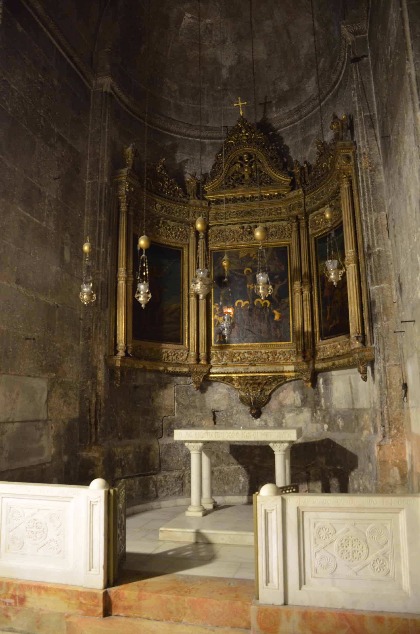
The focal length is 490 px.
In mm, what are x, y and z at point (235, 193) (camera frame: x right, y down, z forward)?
(479, -2266, 9109)

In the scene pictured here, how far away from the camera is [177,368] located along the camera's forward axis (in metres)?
8.57

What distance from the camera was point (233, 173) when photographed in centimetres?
923

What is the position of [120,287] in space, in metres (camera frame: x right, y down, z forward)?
(-1.44, -0.48, 7.91)

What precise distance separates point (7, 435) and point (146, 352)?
2.86 metres

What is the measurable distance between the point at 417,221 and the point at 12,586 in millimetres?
5050

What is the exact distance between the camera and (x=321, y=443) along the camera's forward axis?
7945 millimetres

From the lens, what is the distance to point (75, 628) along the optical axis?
4105 millimetres

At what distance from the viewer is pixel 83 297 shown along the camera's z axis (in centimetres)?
639

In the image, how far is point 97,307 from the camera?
25.0 ft

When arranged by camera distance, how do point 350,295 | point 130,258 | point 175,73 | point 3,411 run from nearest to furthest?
point 3,411
point 350,295
point 130,258
point 175,73

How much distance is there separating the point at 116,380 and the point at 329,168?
4.78 m

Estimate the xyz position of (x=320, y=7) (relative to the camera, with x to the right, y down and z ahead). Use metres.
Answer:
(1.96, -5.49, 8.77)

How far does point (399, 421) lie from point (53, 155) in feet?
19.4

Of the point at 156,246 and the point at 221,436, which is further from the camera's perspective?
the point at 156,246

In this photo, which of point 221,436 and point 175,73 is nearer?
point 221,436

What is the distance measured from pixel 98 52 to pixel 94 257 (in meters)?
3.58

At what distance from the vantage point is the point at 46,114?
704 centimetres

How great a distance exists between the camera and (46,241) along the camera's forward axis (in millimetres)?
6875

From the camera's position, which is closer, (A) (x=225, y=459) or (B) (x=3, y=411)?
(B) (x=3, y=411)

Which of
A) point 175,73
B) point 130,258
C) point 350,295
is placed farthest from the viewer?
point 175,73

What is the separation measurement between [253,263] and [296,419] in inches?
113

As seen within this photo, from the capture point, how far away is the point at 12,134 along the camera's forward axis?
629 centimetres
